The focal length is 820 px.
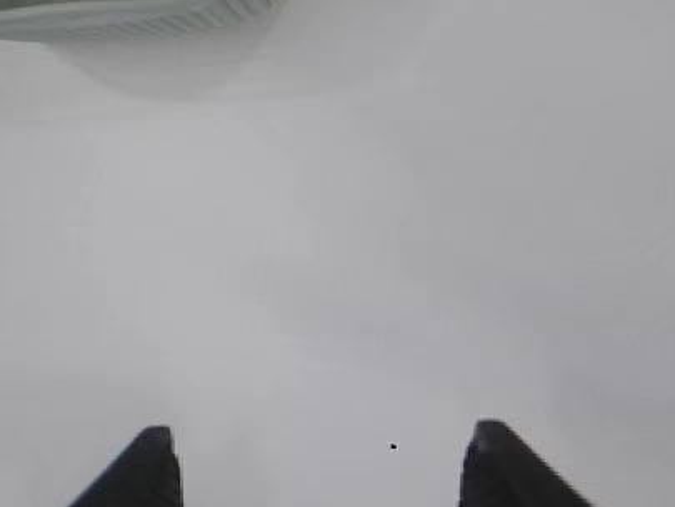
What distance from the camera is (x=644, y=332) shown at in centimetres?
33.1

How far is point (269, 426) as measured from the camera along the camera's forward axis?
341 millimetres

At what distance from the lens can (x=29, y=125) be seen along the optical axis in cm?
34.1

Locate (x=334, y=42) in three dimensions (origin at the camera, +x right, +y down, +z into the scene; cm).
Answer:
(-0.1, -8.5, 33.3)

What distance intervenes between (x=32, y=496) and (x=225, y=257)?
133 millimetres

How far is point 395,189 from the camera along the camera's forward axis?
33.4 cm

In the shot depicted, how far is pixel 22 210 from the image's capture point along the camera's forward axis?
0.343 meters

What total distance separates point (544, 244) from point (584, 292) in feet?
0.083

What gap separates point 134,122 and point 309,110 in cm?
7.3

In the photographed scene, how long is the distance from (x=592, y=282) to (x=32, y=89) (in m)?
0.242

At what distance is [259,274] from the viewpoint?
0.338 meters

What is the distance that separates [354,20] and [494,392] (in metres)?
0.161

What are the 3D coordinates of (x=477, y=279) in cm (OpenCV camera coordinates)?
(5.7, 1.1, 33.4)

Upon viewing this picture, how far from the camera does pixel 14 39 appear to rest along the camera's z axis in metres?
0.300

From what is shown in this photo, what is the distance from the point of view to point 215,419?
342 mm

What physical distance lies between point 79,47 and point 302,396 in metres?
0.170

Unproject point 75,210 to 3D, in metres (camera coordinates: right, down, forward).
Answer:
(-0.109, -0.018, 0.342)

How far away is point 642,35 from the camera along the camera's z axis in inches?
12.81
